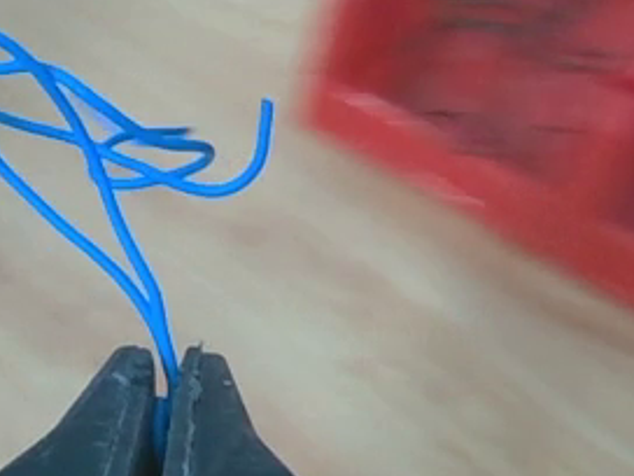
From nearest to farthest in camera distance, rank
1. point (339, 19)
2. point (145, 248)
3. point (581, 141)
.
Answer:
point (581, 141) → point (339, 19) → point (145, 248)

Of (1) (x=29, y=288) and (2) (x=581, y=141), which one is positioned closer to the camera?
(2) (x=581, y=141)

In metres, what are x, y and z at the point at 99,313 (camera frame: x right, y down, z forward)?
(-0.102, 0.035, 0.459)

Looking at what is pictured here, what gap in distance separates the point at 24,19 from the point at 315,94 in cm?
18.7

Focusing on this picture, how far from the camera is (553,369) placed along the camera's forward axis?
422 mm

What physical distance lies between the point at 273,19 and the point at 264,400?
0.618 ft

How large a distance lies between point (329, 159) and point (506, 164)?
7.9 cm

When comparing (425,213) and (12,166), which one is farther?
(12,166)

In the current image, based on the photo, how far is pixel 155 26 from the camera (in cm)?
50.6

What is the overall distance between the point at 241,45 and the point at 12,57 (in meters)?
0.123

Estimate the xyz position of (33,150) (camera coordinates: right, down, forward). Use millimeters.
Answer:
(-144, -44, 494)

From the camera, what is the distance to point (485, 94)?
1.511 ft

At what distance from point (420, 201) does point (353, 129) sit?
49 millimetres

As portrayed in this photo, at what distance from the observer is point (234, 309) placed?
0.450 m

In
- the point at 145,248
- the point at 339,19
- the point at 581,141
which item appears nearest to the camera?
the point at 581,141

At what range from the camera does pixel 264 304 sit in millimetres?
449

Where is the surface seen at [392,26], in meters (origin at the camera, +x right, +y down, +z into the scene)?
(0.033, -0.097, 0.471)

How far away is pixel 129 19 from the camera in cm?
51.0

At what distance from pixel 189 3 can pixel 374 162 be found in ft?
0.430

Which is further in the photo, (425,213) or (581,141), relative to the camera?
(425,213)

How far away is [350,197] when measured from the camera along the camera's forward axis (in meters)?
0.460

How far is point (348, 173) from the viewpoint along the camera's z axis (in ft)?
1.520

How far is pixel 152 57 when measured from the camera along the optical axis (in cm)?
50.1
